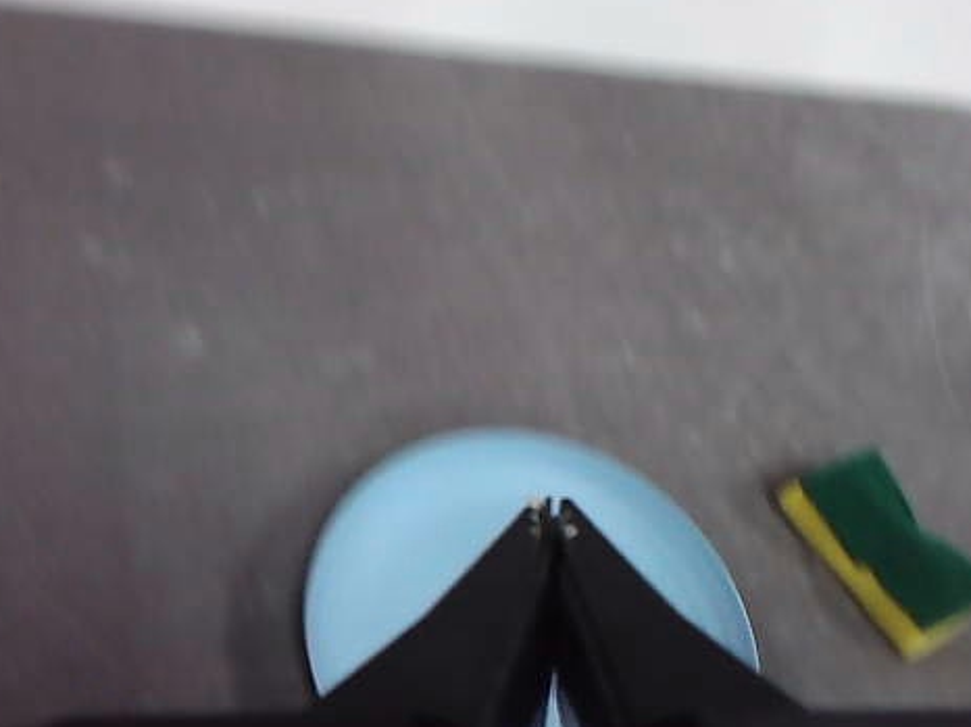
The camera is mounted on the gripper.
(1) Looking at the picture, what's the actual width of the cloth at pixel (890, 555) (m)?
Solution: about 0.052 meters
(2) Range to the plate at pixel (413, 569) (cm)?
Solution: about 43.6 centimeters
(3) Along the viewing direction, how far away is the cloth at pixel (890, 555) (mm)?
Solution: about 495 millimeters
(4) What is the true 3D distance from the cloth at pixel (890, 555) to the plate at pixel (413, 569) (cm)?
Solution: about 24.8 centimeters
